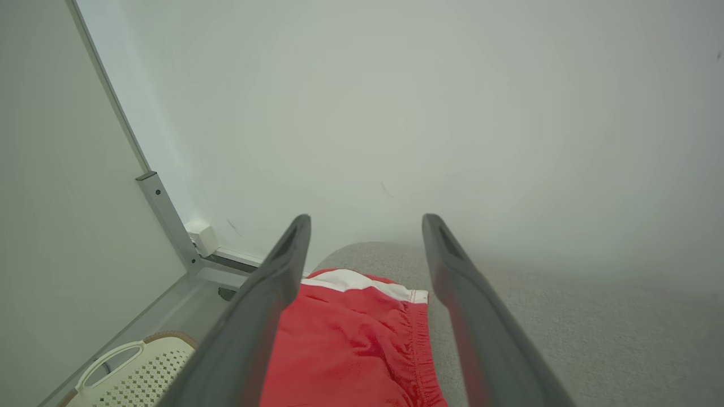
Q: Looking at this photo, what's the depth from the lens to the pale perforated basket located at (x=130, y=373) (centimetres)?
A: 52.0cm
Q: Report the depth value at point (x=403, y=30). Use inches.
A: 15.4in
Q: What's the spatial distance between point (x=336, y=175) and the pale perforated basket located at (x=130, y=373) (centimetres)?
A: 56.7cm
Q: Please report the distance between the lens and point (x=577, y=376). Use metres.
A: 0.229m
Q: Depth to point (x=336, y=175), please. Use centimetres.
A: 54.4cm
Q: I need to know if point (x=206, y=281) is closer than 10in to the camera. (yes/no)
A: No
